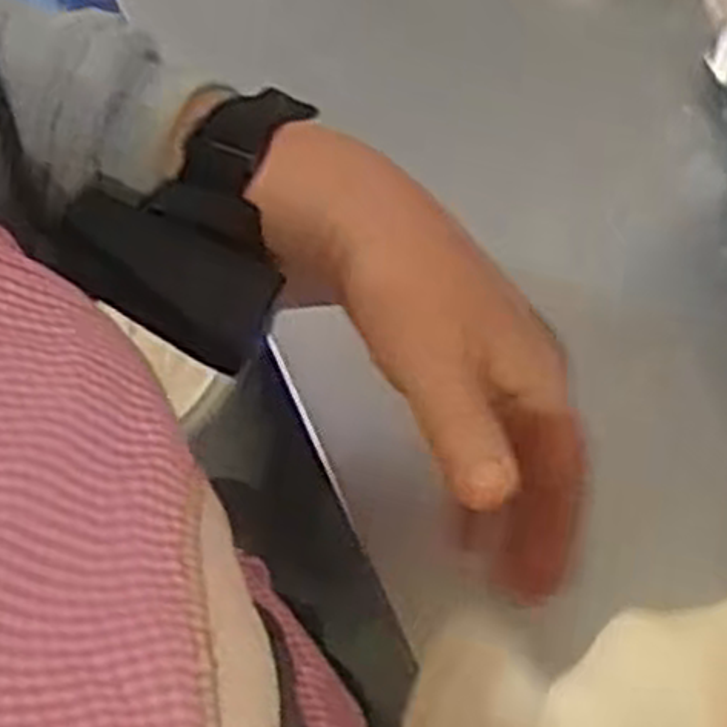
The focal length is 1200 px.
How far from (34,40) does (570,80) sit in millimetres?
359

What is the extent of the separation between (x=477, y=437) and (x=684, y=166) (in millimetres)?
340

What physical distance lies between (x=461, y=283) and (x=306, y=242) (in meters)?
0.05

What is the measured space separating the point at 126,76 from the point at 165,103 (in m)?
0.01

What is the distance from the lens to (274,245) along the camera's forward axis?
0.40 m

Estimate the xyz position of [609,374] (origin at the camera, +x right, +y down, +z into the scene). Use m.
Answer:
(0.129, 0.006, 0.621)

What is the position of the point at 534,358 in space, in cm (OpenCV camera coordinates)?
(5.6, -0.2, 39.1)

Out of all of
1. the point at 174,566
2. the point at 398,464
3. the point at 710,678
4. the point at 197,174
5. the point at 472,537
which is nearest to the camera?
the point at 710,678

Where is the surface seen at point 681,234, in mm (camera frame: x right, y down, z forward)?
(172, -70, 635)

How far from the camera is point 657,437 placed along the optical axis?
603 millimetres

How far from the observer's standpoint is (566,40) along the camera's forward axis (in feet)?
2.26

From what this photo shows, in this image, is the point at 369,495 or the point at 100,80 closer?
the point at 100,80

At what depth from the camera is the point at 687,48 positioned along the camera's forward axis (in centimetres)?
64.3

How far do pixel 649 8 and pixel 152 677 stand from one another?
0.52 metres

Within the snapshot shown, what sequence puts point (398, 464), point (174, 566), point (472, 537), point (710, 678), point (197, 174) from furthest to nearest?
point (398, 464) → point (472, 537) → point (197, 174) → point (174, 566) → point (710, 678)

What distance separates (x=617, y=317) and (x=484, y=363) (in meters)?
0.27

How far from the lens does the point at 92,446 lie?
30.0 centimetres

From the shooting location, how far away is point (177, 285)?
1.277 ft

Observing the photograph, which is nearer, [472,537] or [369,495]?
[472,537]

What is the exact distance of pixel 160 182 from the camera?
0.41 meters

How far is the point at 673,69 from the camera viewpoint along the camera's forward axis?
2.130ft

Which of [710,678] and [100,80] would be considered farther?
[100,80]

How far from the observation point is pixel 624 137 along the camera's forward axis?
2.184 ft
